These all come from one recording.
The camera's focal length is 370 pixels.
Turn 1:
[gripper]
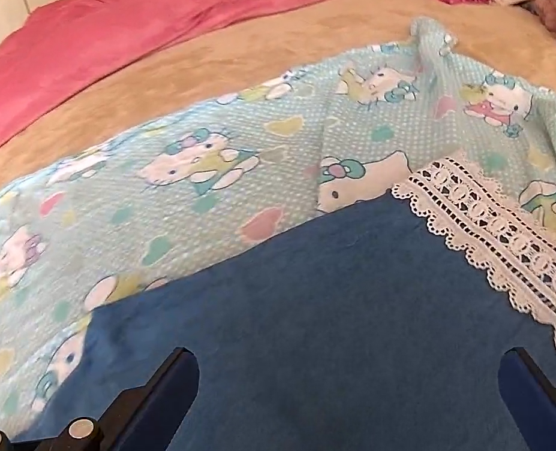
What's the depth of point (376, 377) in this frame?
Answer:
0.174 m
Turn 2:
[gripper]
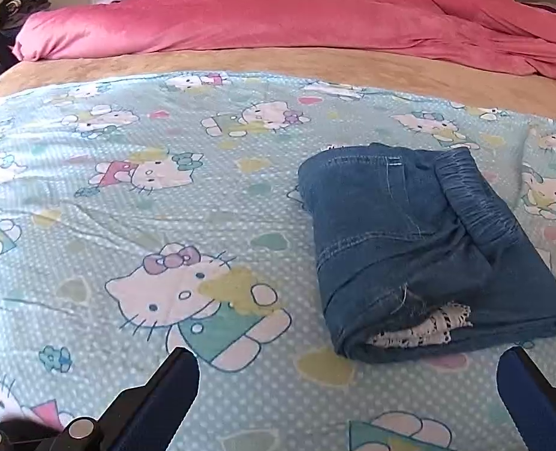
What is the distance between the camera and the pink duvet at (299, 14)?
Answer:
0.759 m
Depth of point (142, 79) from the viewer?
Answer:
0.594 m
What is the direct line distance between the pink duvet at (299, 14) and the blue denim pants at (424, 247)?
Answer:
0.746 m
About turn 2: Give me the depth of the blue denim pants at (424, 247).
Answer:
0.213 m
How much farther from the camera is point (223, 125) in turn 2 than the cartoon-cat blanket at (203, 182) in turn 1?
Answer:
0.117 m
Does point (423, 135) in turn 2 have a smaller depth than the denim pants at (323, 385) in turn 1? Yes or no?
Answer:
no
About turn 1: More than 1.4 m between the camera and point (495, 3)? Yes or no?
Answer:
no
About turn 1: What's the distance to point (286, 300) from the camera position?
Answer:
0.216 m
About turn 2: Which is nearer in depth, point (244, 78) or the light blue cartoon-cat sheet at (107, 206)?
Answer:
the light blue cartoon-cat sheet at (107, 206)
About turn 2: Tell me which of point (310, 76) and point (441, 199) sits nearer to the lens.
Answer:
point (441, 199)
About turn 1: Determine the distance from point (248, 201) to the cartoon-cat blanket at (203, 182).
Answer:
0.056 m
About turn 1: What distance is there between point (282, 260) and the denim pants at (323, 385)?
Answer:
0.088 m
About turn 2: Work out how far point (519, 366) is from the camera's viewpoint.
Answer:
0.081 m
